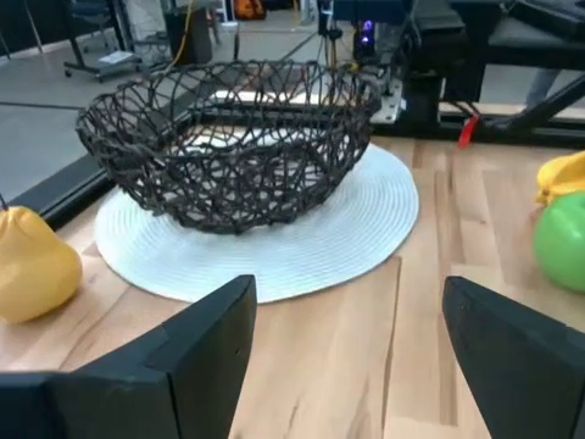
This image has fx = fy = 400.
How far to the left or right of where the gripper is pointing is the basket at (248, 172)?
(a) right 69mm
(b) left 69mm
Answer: b
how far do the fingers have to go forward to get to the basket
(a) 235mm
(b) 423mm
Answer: a
